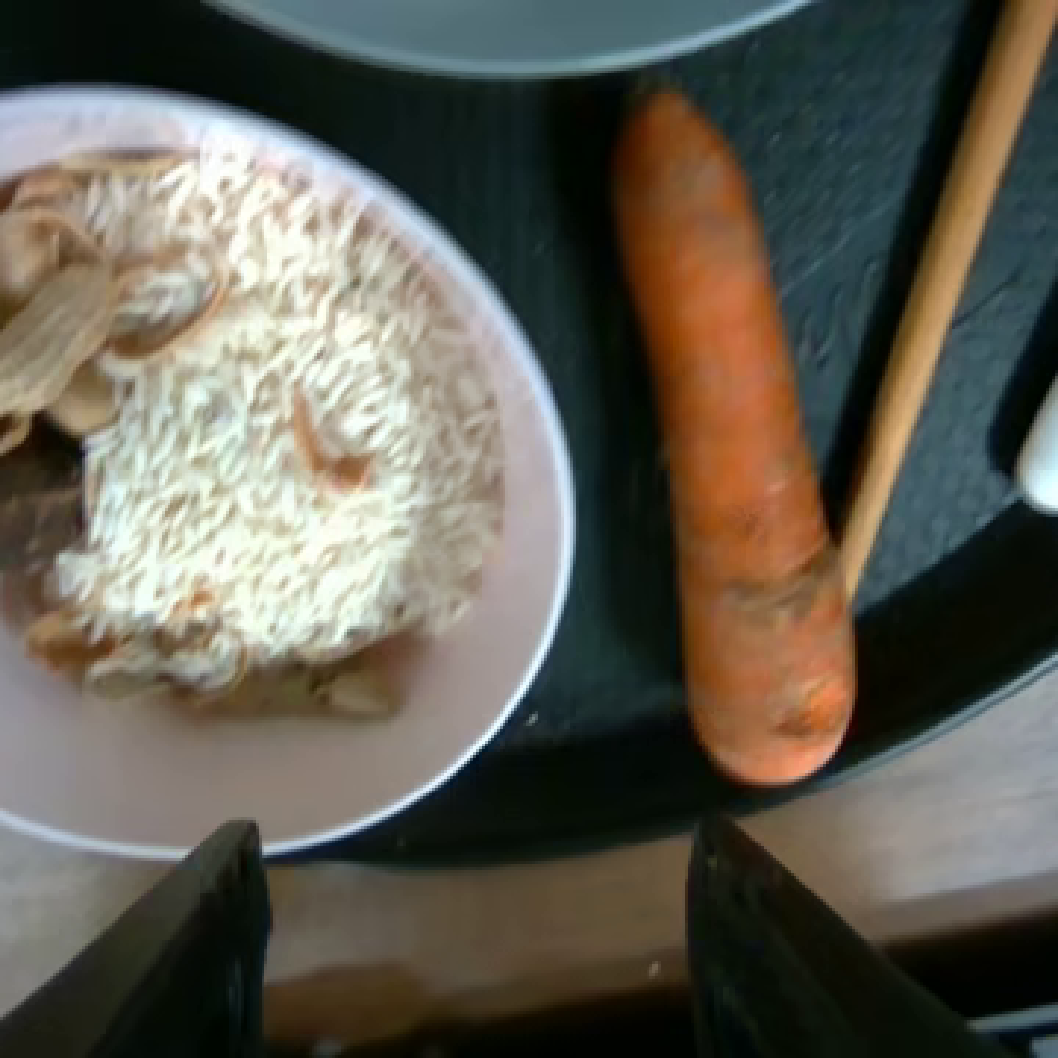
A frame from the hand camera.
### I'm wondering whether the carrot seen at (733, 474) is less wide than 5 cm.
Yes.

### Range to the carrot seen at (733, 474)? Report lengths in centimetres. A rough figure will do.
16

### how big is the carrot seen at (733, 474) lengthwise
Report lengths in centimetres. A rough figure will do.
12

